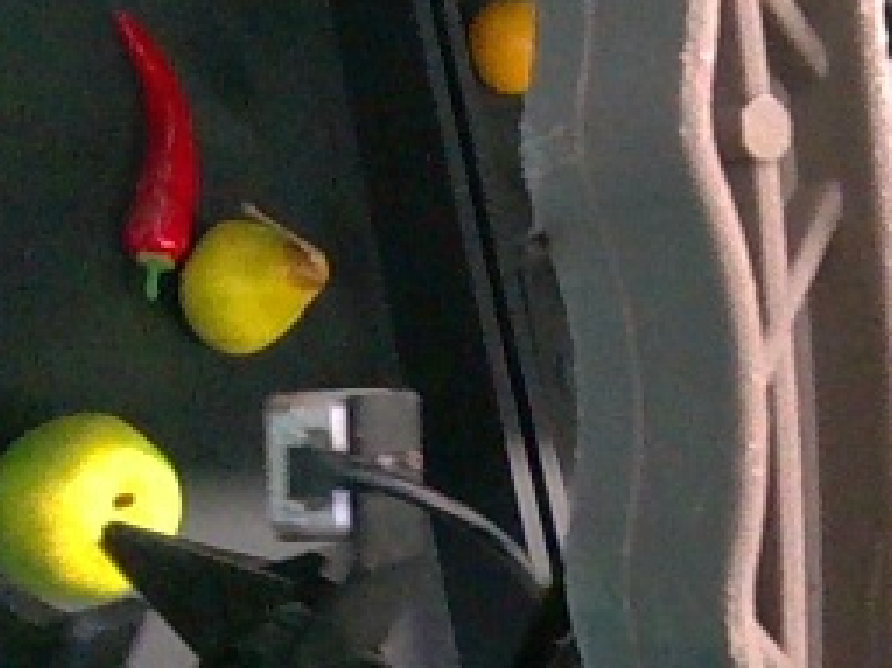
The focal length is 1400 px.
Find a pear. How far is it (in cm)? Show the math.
Position in the image: (253, 278)
Opposite edges: (203, 341), (285, 232)
Span in the image = √((285 − 203)² + (341 − 232)²) = 136 px
True span ≈ 7.1 cm
Depth = focal length × true span ÷ span in the image = 1400 × 7.1 ÷ 136 = 73.1 cm
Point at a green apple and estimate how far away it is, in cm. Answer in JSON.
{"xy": [82, 477], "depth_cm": 55.6}
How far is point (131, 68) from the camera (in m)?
0.76
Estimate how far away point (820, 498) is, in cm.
7.1
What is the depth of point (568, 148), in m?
0.07
